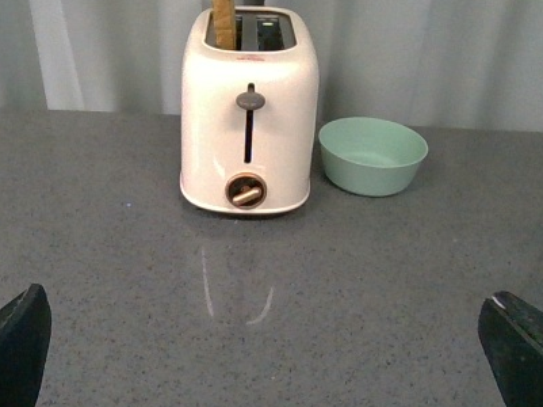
Q: Would you say the toaster at <249, 97> is less than 20 centimetres from the gripper's fingertips?
A: No
